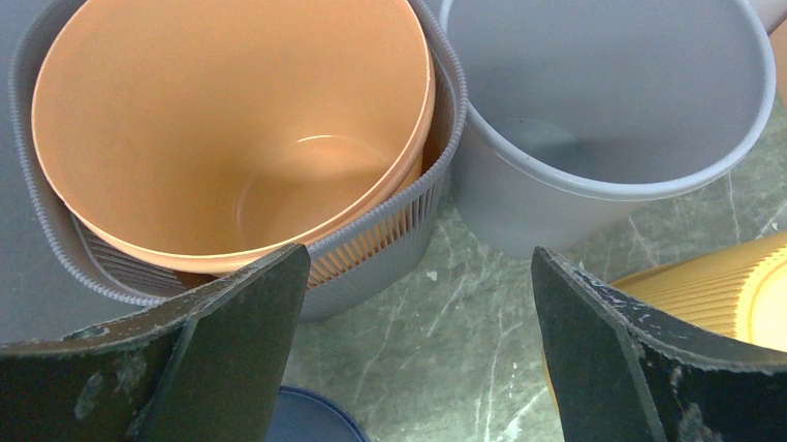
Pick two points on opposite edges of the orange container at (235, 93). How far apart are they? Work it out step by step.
True size ≈ 22.9 cm
Edge pixels: (33, 111), (432, 111)
Size in the image = 432 − 33 = 399 px
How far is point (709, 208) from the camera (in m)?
0.57
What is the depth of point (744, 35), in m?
0.34
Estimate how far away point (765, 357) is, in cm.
6.2
